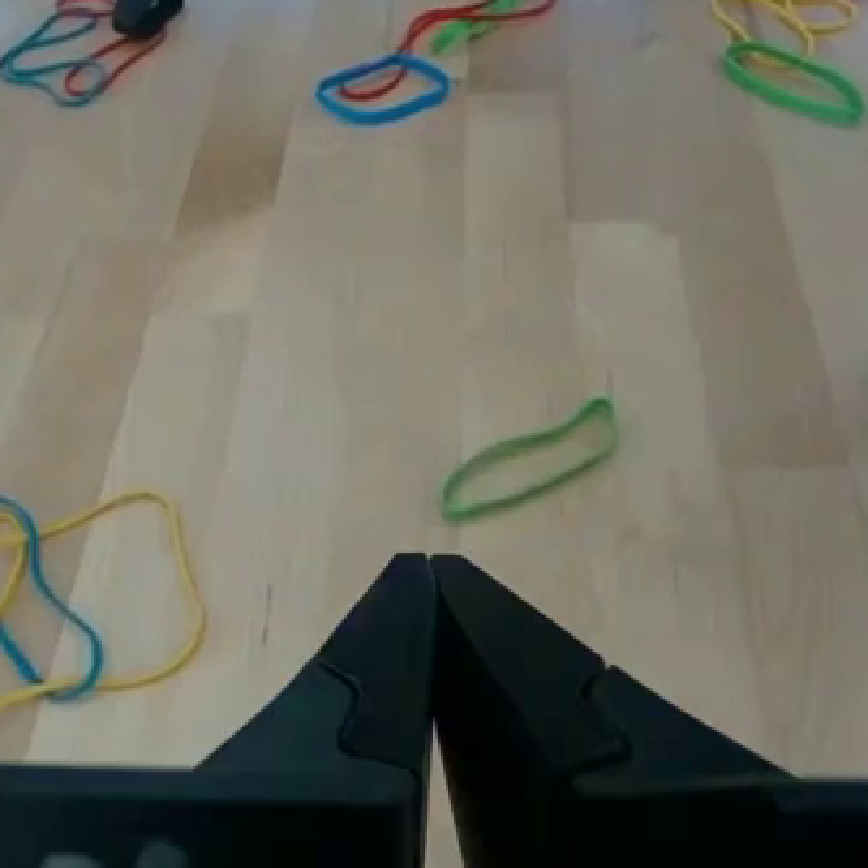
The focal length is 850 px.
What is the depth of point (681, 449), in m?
0.317
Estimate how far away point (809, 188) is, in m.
0.386
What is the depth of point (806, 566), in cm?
28.7
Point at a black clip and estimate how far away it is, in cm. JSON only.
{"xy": [139, 14], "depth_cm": 50.3}
